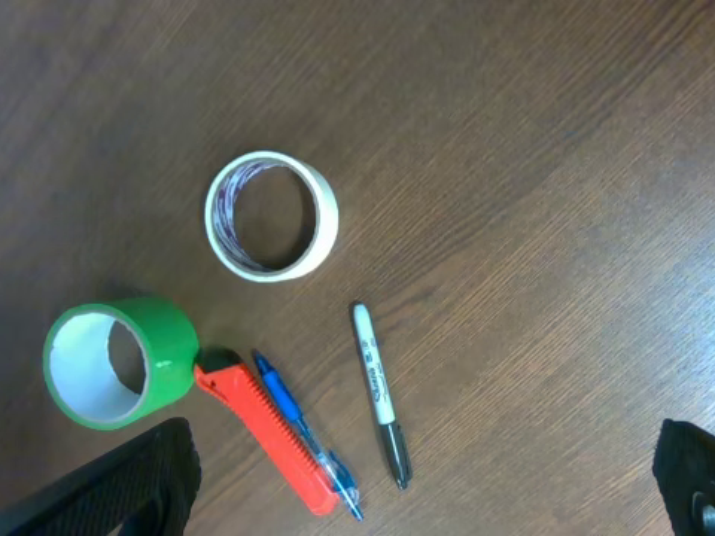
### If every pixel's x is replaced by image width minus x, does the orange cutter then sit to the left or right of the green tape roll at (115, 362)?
Left.

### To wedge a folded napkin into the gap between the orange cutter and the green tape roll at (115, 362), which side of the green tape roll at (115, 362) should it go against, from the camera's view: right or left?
Right.

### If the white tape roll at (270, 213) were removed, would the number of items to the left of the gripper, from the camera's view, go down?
Yes.

